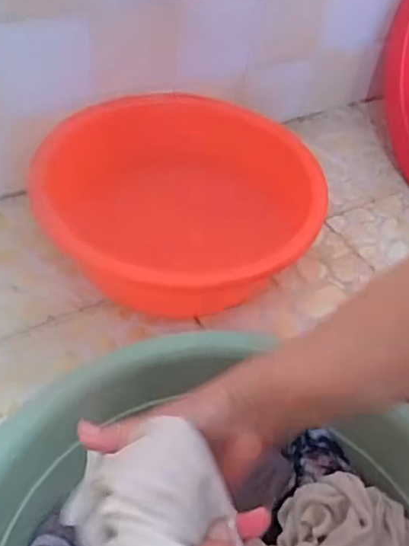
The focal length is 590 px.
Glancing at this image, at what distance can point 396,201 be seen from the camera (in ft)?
3.349

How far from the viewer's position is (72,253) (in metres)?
0.701

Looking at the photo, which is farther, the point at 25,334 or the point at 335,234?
the point at 335,234

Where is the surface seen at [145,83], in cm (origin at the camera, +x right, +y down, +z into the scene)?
(-10.0, -32.4, 100.1)

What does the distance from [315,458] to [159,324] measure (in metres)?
0.299

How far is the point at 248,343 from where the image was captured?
58.5 cm

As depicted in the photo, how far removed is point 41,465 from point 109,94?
2.175 feet

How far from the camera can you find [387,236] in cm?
94.7

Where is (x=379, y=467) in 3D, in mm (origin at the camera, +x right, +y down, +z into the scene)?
(164, 182, 558)

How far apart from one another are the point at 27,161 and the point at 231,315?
1.278 feet

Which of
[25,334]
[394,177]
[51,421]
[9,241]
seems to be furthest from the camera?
[394,177]

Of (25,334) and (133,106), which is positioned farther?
(133,106)

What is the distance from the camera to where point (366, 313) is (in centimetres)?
37.9

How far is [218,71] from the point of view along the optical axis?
103.7cm

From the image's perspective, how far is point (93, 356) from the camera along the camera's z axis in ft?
2.509

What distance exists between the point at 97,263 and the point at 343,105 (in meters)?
0.720

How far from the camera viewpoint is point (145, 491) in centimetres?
32.0

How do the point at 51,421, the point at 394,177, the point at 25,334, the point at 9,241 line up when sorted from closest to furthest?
the point at 51,421
the point at 25,334
the point at 9,241
the point at 394,177

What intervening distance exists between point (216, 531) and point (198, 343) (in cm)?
24.8

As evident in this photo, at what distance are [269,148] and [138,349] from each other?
43.7 centimetres

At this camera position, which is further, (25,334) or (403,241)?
(403,241)

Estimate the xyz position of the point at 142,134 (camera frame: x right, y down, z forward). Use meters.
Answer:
(-0.093, -0.209, 0.886)

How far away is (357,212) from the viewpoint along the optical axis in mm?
986
